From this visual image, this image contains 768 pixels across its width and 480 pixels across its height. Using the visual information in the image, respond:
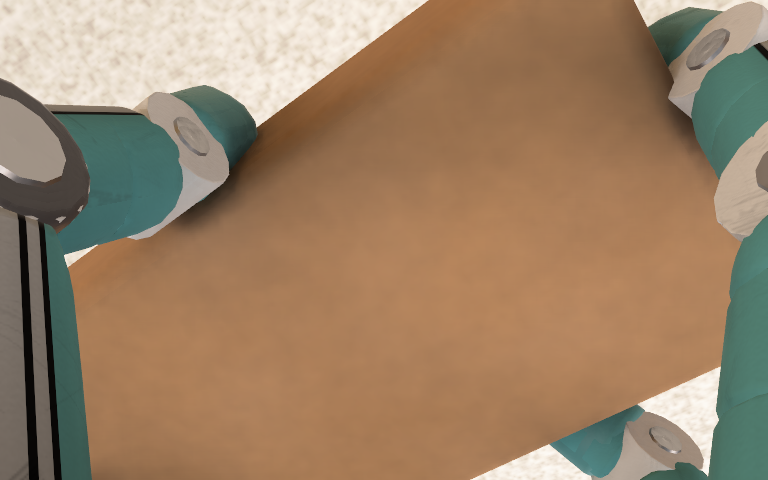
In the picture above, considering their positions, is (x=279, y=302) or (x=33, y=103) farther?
(x=279, y=302)

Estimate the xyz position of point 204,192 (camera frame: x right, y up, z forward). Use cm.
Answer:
(-2.6, 0.7, 9.4)

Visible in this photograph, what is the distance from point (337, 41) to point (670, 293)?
17.7 cm

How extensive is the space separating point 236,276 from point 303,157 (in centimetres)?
2.5

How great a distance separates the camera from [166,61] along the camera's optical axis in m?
0.252

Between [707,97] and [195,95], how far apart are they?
0.252 feet

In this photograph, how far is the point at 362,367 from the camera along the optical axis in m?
0.116

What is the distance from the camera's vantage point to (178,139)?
90 millimetres

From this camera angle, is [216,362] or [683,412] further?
[683,412]

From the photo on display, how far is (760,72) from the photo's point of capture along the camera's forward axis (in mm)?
75

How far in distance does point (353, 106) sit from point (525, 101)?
0.025m

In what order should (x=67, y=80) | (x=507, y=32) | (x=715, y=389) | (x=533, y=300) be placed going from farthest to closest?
1. (x=715, y=389)
2. (x=67, y=80)
3. (x=533, y=300)
4. (x=507, y=32)

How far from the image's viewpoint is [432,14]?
100 mm

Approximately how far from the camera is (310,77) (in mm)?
253

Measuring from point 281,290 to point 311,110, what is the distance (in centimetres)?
3.1

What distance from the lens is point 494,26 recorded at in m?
0.087

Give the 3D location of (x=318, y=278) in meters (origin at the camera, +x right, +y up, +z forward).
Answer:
(-0.011, -0.006, 0.107)

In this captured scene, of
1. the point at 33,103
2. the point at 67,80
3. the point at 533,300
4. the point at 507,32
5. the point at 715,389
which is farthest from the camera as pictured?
the point at 715,389

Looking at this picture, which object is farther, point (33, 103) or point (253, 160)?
point (253, 160)

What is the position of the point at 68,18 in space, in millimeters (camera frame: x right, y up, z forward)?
(-121, 85, 245)

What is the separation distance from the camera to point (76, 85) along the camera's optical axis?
25.7 centimetres

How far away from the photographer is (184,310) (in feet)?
0.365

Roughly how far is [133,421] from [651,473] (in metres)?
0.100
